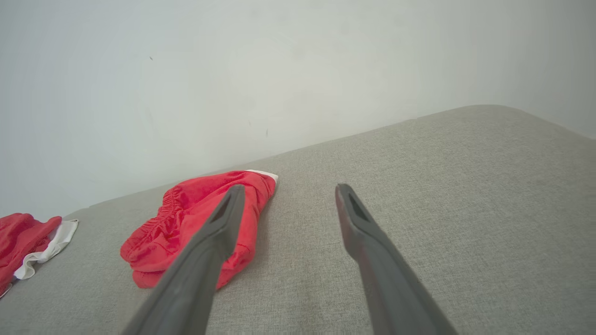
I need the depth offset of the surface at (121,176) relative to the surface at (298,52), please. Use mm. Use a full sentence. With the surface at (298,52) set to zero depth, the surface at (121,176) sits at 181 mm.
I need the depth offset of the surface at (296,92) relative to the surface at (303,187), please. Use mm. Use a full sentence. With the surface at (303,187) set to zero depth, the surface at (296,92) sits at 220 mm.
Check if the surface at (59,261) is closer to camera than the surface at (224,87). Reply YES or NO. YES
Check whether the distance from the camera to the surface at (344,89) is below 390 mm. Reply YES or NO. NO
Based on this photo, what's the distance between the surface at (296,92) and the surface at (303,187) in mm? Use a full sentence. Measured in 3D, the distance from the surface at (296,92) to the surface at (303,187) is 313 mm.
